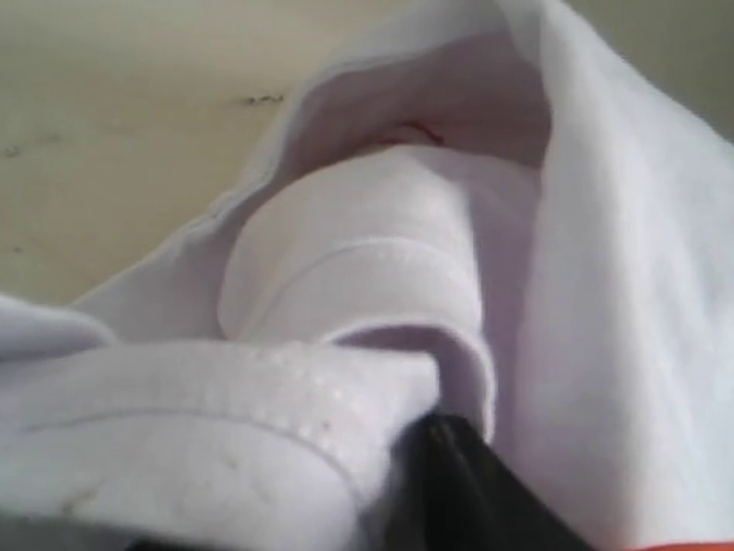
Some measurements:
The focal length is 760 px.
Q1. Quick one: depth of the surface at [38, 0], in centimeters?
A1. 25.9 cm

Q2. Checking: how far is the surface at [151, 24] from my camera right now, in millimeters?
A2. 271 mm

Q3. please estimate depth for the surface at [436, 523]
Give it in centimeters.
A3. 10.7 cm

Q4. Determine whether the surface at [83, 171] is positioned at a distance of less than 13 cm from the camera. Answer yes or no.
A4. No

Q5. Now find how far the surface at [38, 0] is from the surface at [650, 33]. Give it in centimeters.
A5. 26.7 cm

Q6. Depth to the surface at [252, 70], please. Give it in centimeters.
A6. 28.2 cm

